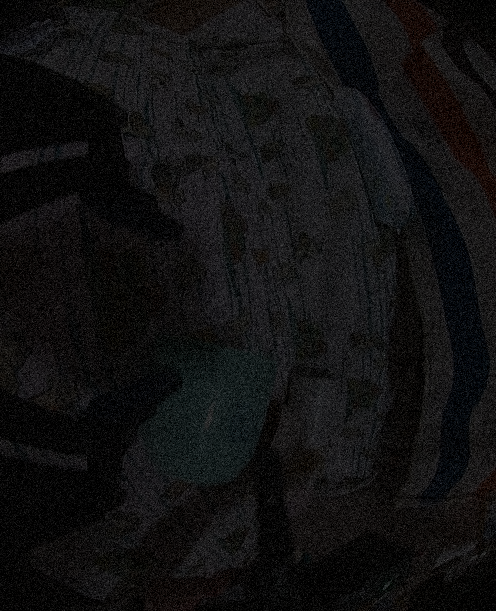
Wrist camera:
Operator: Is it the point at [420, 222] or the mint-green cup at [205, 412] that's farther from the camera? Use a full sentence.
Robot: When the point at [420, 222] and the mint-green cup at [205, 412] are compared by camera distance, the farther is the point at [420, 222].
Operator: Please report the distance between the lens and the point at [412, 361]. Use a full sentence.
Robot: From where the picture was taken, the point at [412, 361] is about 0.409 metres away.
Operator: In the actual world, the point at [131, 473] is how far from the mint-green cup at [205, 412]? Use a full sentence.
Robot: The Euclidean distance from the point at [131, 473] to the mint-green cup at [205, 412] measures 0.112 metres.
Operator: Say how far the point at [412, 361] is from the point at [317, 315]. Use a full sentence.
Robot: The Euclidean distance from the point at [412, 361] to the point at [317, 315] measures 0.291 metres.
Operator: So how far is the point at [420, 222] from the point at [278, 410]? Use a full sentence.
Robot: Measured in 3D, the distance from the point at [420, 222] to the point at [278, 410] is 0.349 metres.
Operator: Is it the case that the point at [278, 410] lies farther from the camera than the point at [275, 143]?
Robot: no
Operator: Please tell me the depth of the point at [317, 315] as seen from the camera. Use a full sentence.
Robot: The estimated depth of the point at [317, 315] from the camera is 0.349 metres.
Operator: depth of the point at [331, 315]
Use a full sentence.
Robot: The camera is separated from the point at [331, 315] by 0.331 metres.
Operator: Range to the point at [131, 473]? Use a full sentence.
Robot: The camera sees the point at [131, 473] at a depth of 0.140 metres.
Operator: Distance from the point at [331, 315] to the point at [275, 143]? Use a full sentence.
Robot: In the real scene, the point at [275, 143] and the point at [331, 315] are separated by 0.271 metres, point to point.
